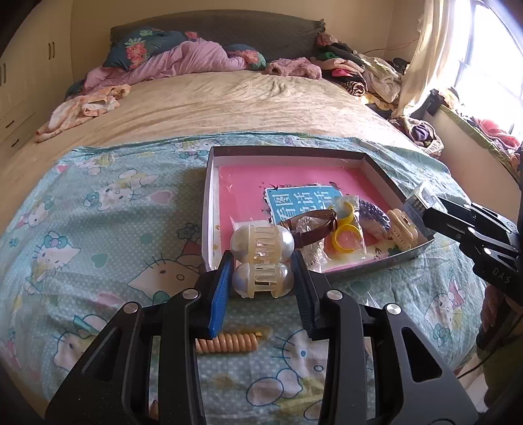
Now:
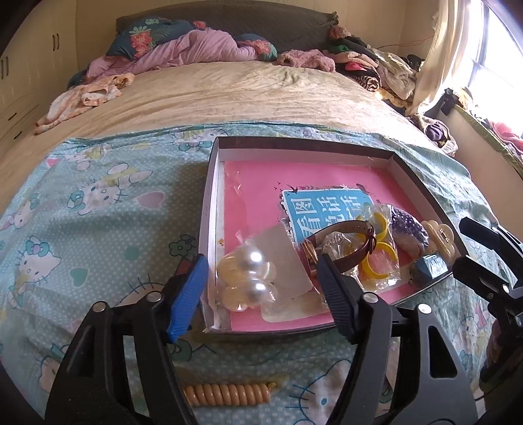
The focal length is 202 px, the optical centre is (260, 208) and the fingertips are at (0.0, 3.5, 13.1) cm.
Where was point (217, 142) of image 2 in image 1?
[213, 151]
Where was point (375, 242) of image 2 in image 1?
[337, 222]
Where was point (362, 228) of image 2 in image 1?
[328, 214]
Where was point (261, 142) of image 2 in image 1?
[249, 150]
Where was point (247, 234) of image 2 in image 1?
[237, 221]
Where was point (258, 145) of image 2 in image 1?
[246, 152]
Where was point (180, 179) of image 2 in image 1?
[183, 181]
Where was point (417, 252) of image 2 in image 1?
[380, 234]
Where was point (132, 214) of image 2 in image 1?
[146, 208]
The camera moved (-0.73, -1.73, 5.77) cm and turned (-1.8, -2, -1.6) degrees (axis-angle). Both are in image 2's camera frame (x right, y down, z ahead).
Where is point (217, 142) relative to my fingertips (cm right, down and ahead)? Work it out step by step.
Match in image 1: (213, 151)
Lens distortion: small
With the camera's turn undone = (213, 151) rotated by (1.8, 2, 1.6) degrees = (222, 143)
Parallax in x = 222 - 217 = 5 px, too small to triangulate
Depth ≈ 24.9 cm
Right of the camera ≈ -5.6 cm
Down from the camera ≈ -8.6 cm
From the fingertips = (right, down, depth) - fingertips = (-5.6, -8.6, 24.9) - (0.0, 3.5, 13.1) = (-5.6, -12.1, 11.8) cm
Between the fingers? no
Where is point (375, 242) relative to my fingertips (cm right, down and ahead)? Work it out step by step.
Match in image 1: (337, 222)
Lens distortion: too large to triangulate
Depth ≈ 14.8 cm
Right of the camera ≈ 9.6 cm
Down from the camera ≈ 2.8 cm
From the fingertips = (right, down, depth) - fingertips = (9.6, 2.8, 14.8) - (0.0, 3.5, 13.1) = (9.6, -0.7, 1.7) cm
Between the fingers? no
